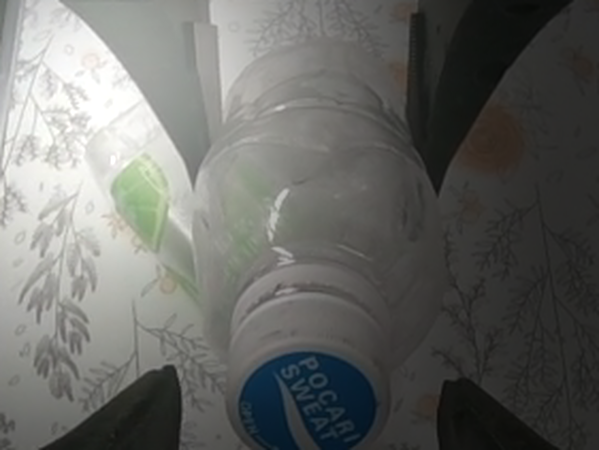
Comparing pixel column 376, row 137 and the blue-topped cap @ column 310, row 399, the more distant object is pixel column 376, row 137.
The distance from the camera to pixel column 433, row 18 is 223 mm.
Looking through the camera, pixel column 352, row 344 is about 143 mm away.
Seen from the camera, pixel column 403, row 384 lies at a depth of 403 mm.
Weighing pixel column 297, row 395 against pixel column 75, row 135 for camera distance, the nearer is pixel column 297, row 395.
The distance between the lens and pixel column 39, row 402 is 389 mm.
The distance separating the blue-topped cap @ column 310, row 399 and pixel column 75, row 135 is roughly 333 mm.
